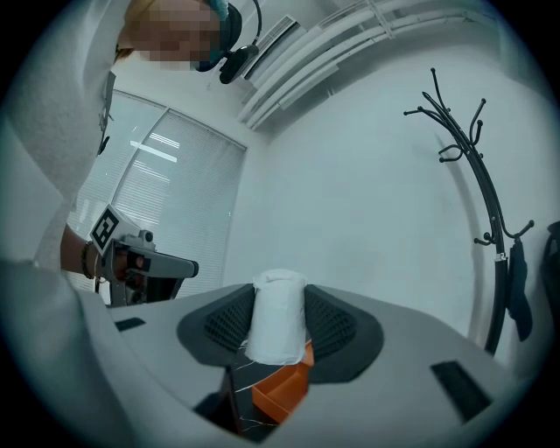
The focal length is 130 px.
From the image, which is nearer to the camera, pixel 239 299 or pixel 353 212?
pixel 239 299

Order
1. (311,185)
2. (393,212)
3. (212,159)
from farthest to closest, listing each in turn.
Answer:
(212,159)
(311,185)
(393,212)

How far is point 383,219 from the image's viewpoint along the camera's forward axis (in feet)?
1.883

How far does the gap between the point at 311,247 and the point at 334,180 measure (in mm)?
490

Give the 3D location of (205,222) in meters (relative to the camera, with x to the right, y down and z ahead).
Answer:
(-0.708, 0.017, 1.148)

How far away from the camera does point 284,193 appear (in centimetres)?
124.3

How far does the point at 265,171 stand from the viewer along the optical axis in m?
1.707

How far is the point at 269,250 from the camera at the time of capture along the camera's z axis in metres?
1.191

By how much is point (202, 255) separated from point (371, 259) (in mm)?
1280

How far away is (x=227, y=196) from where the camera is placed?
4.421ft

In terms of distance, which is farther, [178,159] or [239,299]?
[178,159]

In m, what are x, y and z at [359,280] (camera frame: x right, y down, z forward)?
(0.409, 0.308, 0.588)

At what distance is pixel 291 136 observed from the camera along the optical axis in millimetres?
1447

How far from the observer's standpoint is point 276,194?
4.440 ft

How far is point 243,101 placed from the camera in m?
1.670

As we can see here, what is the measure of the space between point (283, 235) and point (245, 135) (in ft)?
5.031

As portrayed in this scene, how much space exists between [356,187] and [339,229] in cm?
28.1

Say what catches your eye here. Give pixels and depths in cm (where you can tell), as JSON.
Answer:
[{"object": "white roll", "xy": [276, 316], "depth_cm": 7.6}, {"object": "orange box", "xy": [283, 389]}, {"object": "coat stand", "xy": [478, 176]}]
